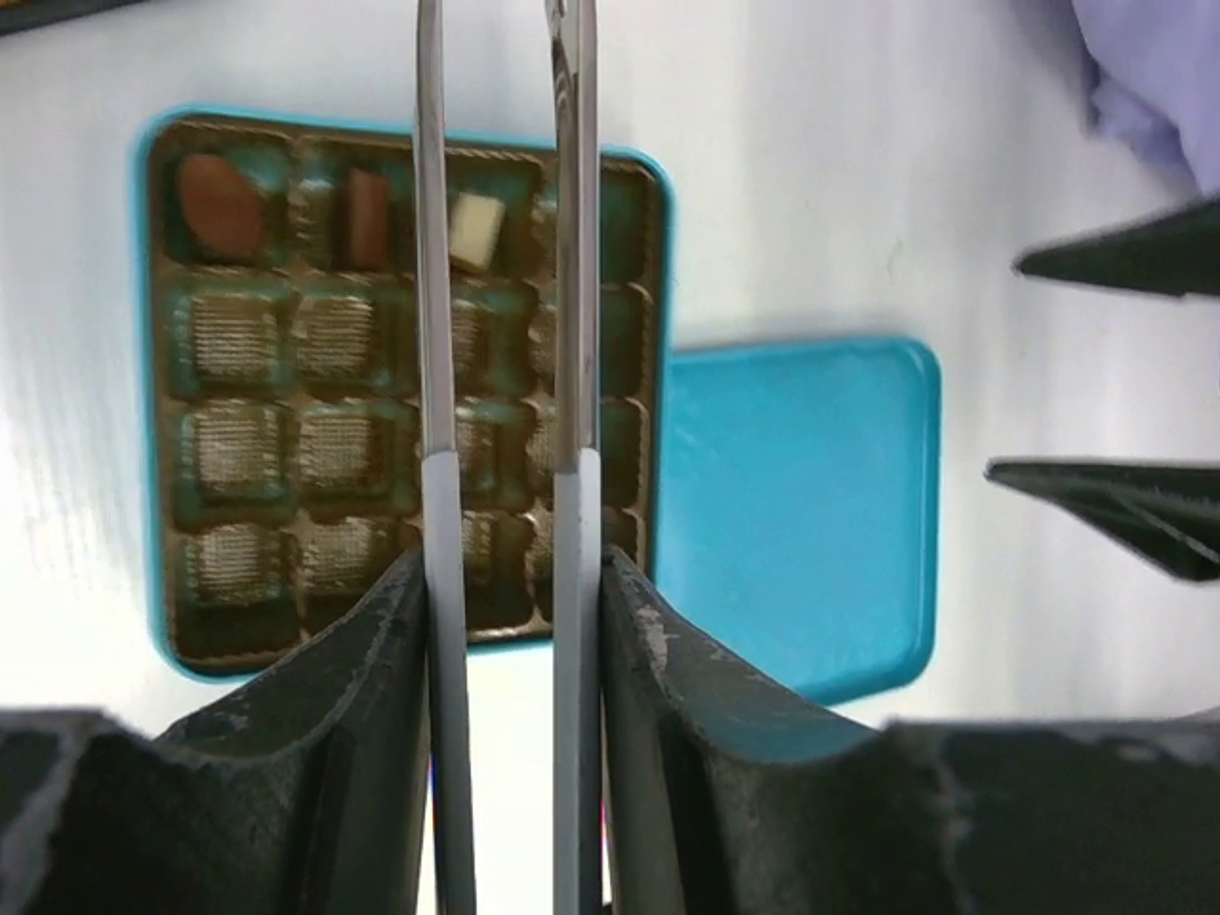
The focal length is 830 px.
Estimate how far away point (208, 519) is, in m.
0.29
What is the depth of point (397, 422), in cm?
30.4
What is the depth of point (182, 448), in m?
0.28
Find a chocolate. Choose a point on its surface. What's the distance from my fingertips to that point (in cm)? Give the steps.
Where the fingertips would meet: pixel (515, 564), depth ~ 14.9 cm
Chocolate: pixel (223, 204), depth ~ 27.3 cm
Forward = object depth - fingertip depth = 27.3 - 14.9 = 12.4 cm
Right of the fingertips ~ -9.8 cm
Down from the fingertips ~ -10.4 cm
Straight-line distance = sqrt(forward**2 + right**2 + down**2) = sqrt(12.4**2 + (-9.8)**2 + (-10.4)**2) = 18.9 cm
